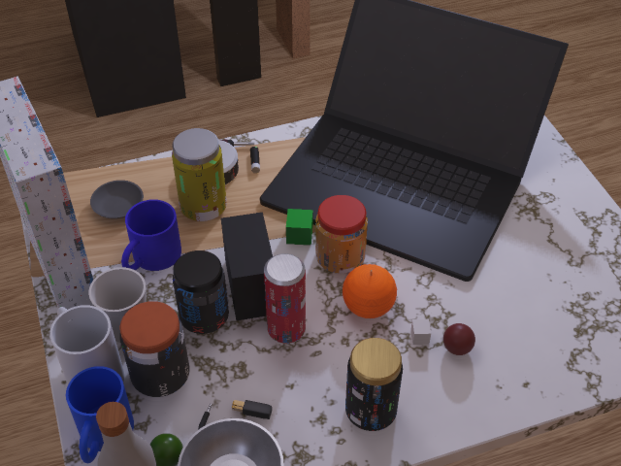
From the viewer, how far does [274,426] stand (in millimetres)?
1129

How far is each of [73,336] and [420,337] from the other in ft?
1.509

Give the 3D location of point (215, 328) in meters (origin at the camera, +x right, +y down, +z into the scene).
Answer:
(-0.130, 0.131, 1.219)

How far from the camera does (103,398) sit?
1.135m

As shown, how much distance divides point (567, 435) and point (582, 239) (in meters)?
0.994

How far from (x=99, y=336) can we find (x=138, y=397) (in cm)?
9.5

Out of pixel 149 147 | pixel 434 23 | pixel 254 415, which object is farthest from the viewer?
pixel 149 147

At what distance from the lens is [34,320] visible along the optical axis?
7.913 feet

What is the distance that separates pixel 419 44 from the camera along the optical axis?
1.442 m

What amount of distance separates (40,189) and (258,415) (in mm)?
391

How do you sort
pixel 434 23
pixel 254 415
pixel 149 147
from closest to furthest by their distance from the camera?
pixel 254 415 → pixel 434 23 → pixel 149 147

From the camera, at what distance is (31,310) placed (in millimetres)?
2436

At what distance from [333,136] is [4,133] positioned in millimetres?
570

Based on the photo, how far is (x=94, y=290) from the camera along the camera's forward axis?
117.9 centimetres

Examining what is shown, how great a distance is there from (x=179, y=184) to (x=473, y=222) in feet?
1.464

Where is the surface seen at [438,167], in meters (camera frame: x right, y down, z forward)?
(0.205, -0.105, 1.430)

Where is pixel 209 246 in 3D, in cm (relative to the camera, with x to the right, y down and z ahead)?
(-15.3, 2.0, 133.3)

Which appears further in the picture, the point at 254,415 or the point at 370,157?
the point at 370,157

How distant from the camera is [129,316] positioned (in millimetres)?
1105

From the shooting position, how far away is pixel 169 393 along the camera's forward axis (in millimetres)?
1151

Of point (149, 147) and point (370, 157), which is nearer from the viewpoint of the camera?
point (370, 157)

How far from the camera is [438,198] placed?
1.382 m

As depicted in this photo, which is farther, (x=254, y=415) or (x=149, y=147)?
(x=149, y=147)
